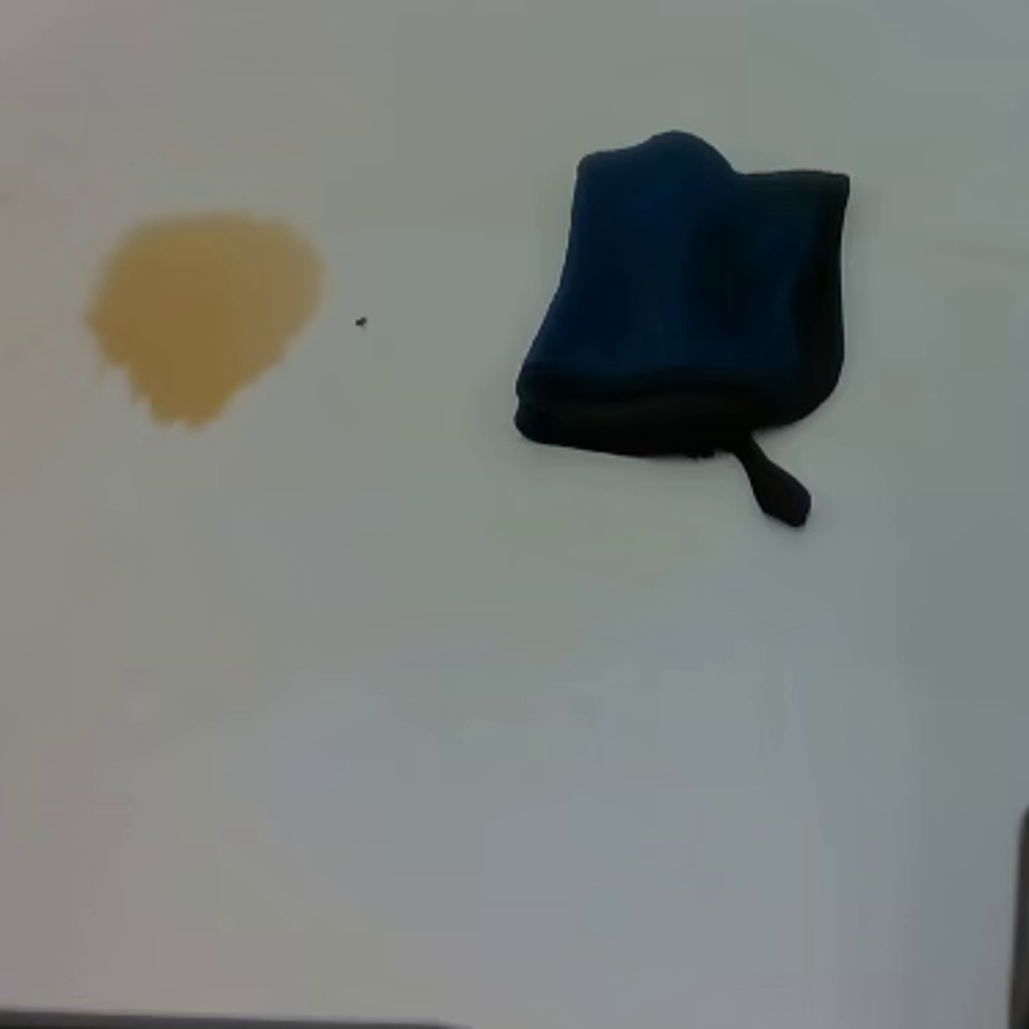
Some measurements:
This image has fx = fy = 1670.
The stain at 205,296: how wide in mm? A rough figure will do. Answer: ~79 mm
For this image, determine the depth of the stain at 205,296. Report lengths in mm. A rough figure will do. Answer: ~608 mm
